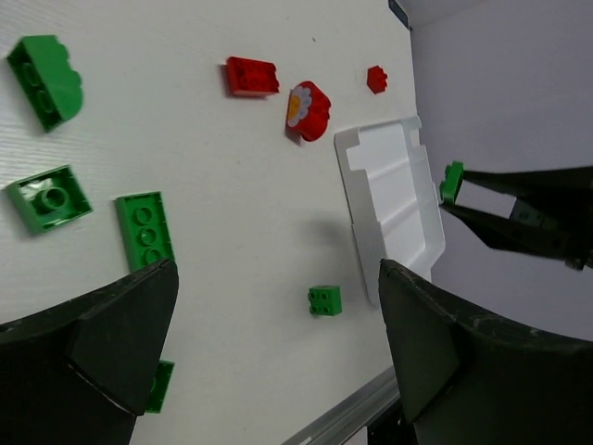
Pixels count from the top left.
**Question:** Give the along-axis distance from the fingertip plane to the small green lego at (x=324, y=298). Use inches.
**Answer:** 4.7 in

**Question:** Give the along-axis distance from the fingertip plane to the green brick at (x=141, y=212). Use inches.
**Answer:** 3.8 in

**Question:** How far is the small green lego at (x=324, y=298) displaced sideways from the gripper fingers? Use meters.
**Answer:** Right: 0.045 m

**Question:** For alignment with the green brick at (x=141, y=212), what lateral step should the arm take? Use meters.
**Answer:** Left: 0.106 m

